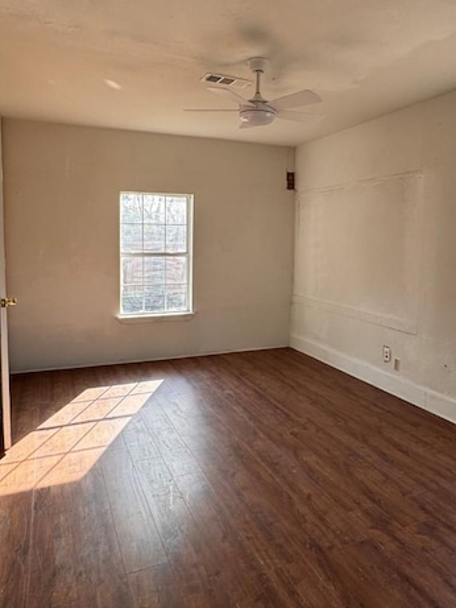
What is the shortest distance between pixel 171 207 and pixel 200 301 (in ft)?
3.85

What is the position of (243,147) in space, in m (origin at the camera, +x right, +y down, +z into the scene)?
(0.20, -1.94, 5.33)

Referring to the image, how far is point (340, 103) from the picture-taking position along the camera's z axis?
3.74m

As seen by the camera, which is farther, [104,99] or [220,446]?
[104,99]

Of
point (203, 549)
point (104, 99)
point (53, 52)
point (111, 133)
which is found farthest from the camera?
point (111, 133)

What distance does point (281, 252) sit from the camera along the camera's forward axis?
5.75 meters

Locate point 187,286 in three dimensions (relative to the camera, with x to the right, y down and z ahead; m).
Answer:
(-0.47, -0.23, 5.43)

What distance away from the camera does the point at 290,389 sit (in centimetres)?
434

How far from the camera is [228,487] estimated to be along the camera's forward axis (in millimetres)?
2690

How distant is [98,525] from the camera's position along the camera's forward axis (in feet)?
7.83

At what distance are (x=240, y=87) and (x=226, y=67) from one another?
35cm

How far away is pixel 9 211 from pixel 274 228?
3.03 metres

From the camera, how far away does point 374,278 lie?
14.3ft

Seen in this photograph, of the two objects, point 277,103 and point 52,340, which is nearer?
point 277,103

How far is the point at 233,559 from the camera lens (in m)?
2.11

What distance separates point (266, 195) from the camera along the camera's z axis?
5543 mm

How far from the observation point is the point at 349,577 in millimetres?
2005

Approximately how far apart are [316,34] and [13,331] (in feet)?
13.3

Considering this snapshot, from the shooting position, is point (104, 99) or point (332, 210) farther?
point (332, 210)

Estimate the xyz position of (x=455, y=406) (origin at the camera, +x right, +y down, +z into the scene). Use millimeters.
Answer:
(1811, 797, 3544)

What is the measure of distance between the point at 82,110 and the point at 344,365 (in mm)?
3689

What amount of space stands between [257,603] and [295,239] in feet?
14.5

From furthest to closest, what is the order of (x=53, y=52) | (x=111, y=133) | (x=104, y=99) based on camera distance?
(x=111, y=133) > (x=104, y=99) > (x=53, y=52)
